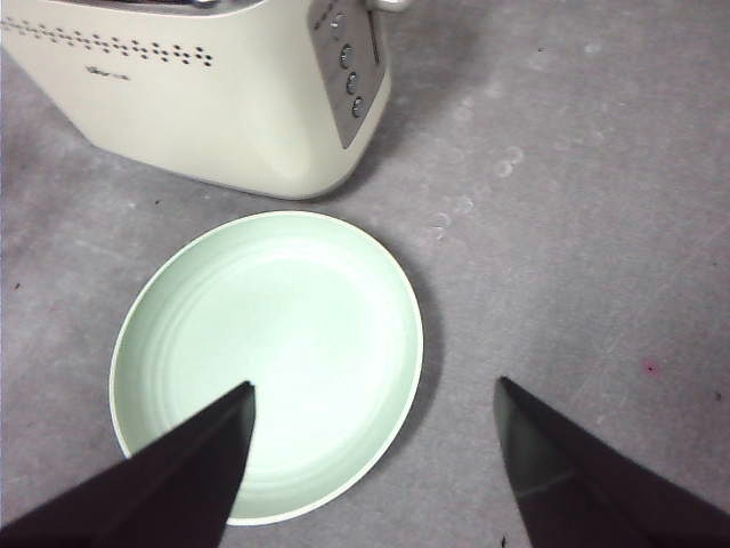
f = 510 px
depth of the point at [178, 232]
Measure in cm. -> 40.4 centimetres
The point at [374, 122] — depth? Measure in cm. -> 39.0 centimetres
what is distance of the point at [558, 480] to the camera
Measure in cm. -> 8.8 centimetres
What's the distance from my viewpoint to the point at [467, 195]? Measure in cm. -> 38.4 centimetres
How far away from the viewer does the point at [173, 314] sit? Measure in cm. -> 35.6 centimetres
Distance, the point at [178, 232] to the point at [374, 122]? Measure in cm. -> 17.5 centimetres
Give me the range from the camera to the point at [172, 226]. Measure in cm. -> 40.6 centimetres
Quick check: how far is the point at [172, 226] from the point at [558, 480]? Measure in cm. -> 37.7 centimetres
